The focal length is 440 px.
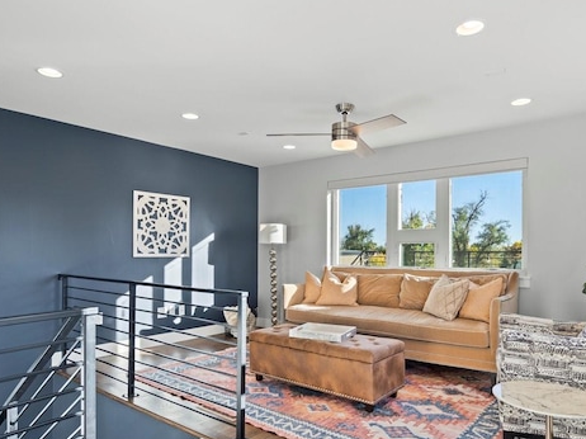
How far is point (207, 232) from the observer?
19.4ft

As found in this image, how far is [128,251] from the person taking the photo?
16.5 ft

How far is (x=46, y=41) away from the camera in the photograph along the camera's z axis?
2.82m

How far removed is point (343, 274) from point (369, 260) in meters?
0.46

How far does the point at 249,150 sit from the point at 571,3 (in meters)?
3.92

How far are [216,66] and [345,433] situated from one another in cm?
264

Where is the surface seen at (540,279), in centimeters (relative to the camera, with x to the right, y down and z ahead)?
(250, 61, 429)

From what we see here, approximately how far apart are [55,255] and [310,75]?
10.1 feet

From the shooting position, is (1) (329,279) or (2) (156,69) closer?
(2) (156,69)

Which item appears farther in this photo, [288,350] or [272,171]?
[272,171]

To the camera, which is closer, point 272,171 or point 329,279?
point 329,279

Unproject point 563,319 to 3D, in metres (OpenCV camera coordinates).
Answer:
(2.64, 0.97, 4.12)

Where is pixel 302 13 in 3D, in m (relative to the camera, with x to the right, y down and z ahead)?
(0.05, -1.11, 2.46)

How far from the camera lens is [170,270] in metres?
5.46

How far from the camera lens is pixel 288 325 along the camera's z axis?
406 cm

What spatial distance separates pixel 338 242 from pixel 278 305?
1261 mm

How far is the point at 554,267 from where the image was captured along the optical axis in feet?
13.8

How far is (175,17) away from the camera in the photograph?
2.53 meters

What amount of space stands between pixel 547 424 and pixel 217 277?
182 inches

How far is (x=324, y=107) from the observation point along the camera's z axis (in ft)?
13.0

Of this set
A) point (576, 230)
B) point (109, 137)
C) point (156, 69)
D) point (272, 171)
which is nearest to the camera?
point (156, 69)

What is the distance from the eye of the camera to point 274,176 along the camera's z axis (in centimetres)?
664

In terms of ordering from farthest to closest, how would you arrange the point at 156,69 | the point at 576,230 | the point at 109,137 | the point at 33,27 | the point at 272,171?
the point at 272,171 > the point at 109,137 > the point at 576,230 > the point at 156,69 > the point at 33,27
